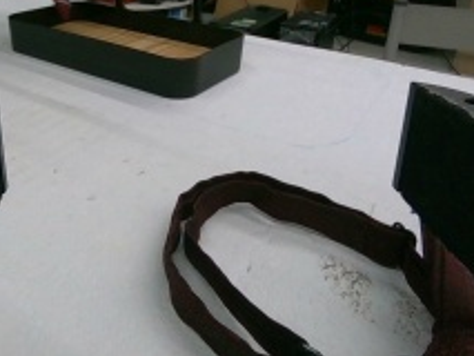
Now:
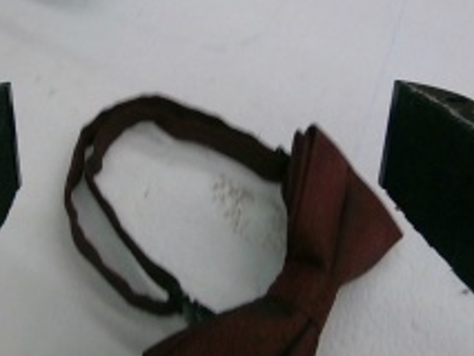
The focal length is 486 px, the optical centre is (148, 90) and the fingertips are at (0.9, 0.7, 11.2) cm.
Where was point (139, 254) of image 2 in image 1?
[255, 313]
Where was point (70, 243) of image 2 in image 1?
[169, 309]
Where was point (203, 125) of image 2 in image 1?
[307, 200]
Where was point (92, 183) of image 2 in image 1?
[192, 246]
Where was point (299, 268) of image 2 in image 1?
[457, 332]
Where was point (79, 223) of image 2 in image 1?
[185, 281]
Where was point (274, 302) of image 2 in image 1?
out of view
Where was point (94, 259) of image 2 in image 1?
[200, 320]
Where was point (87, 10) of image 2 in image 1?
[172, 110]
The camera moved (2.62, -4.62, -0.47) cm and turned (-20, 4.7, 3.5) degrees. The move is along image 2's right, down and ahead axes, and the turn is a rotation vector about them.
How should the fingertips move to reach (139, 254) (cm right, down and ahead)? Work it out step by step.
In image 1: (255, 313)
Lens distortion: small
Corrected for the turn = (255, 313) rotated by (20, -4.7, -3.5) degrees = (213, 123)
Parallax in y = 123 - 254 = -131 px
Pixels from centre = 123 - 90 = 33 px
Depth = (focal length * move down - pixels from centre * move ahead) / parallax = (486 * (-4.62) - 33 * (-0.47)) / (-131) = (-2245.32 - (-15.51)) / (-131) = -2229.81 / (-131) = 17.0 cm
Right of the camera = (x - centre x) * depth / focal length = (139 - 148) * 17.0 / 486 = -0.3 cm
Down from the camera = (y - centre y) * depth / focal length = (254 - 90) * 17.0 / 486 = 5.7 cm
From the fingertips = (right, down, depth) - fingertips = (-0.3, 5.7, 17.0) - (0.9, 0.7, 11.2) = (-1.2, 5.0, 5.8) cm
Would the fingertips close on that exact spot? no
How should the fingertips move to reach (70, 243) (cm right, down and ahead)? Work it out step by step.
In image 1: (169, 309)
Lens distortion: small
Corrected for the turn = (169, 309) rotated by (20, -4.7, -3.5) degrees = (136, 126)
Parallax in y = 126 - 243 = -117 px
Pixels from centre = 126 - 90 = 36 px
Depth = (focal length * move down - pixels from centre * move ahead) / parallax = (486 * (-4.62) - 36 * (-0.47)) / (-117) = (-2245.32 - (-16.92)) / (-117) = -2228.4 / (-117) = 19.0 cm
Right of the camera = (x - centre x) * depth / focal length = (70 - 148) * 19.0 / 486 = -3.0 cm
Down from the camera = (y - centre y) * depth / focal length = (243 - 90) * 19.0 / 486 = 6.0 cm
From the fingertips = (right, down, depth) - fingertips = (-3.0, 6.0, 19.0) - (0.9, 0.7, 11.2) = (-3.9, 5.3, 7.8) cm
Would the fingertips close on that exact spot? no
